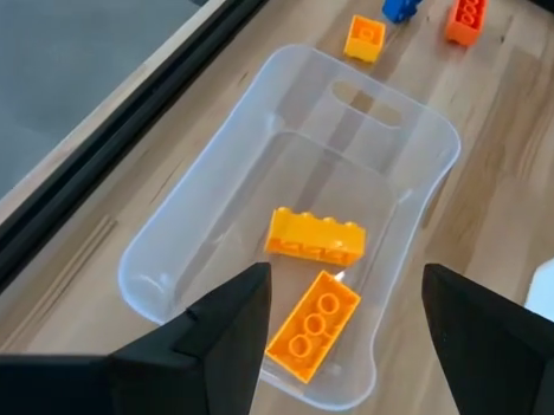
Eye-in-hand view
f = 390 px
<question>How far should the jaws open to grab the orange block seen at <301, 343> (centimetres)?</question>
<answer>roughly 3.3 centimetres</answer>
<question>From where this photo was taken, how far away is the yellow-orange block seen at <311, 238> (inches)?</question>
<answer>About 10.2 inches from the camera.</answer>
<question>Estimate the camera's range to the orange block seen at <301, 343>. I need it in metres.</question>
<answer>I'd estimate 0.242 metres.</answer>
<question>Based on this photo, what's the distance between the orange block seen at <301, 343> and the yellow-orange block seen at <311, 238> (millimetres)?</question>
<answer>They're about 68 millimetres apart.</answer>
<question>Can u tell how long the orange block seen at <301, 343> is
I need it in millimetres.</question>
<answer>About 64 millimetres, I think.</answer>
